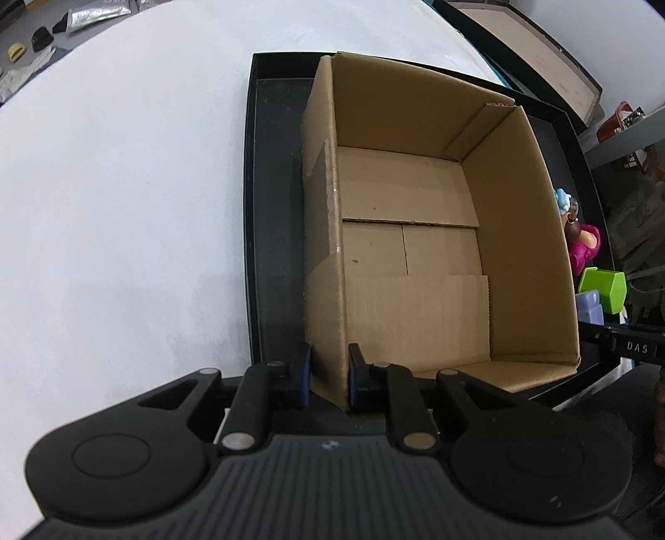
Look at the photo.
At what distance from the camera does the spot at pixel (552, 241) appear?

16.4 centimetres

Identify whichever of the spot at pixel (513, 193) and the spot at pixel (455, 389) lies farther from the camera.

the spot at pixel (513, 193)

Which one is closer up, the spot at pixel (380, 87) or the spot at pixel (449, 348)?

the spot at pixel (380, 87)

Not the pixel distance, the real one: how far is the spot at pixel (513, 193) from the spot at pixel (455, 389)?

17.9 centimetres

Check whether the distance from the camera to the spot at pixel (407, 199) is below 57 centimetres.

yes

In three-dimensional space, how far apart are the spot at pixel (407, 199) and the spot at pixel (449, 348)?

12.0 centimetres

